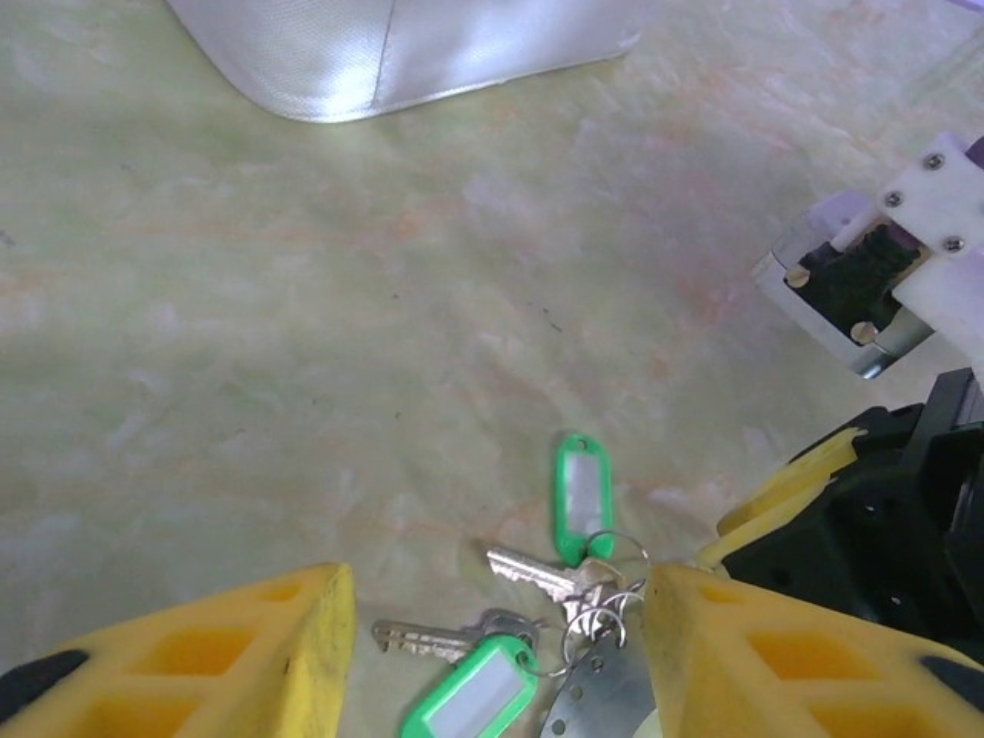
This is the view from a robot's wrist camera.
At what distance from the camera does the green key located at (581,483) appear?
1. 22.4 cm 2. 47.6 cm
1. 22.4 cm
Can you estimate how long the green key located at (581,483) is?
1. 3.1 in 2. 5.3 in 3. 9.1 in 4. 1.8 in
4. 1.8 in
